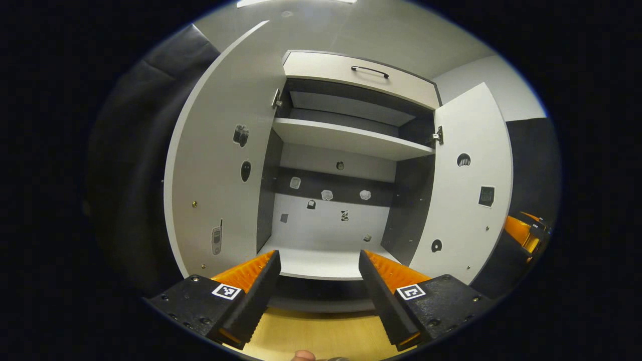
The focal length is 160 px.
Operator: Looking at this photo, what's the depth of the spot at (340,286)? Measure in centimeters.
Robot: 53.6
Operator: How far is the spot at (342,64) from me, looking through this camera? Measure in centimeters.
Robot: 34.4
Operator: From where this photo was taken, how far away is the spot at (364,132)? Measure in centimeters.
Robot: 38.4
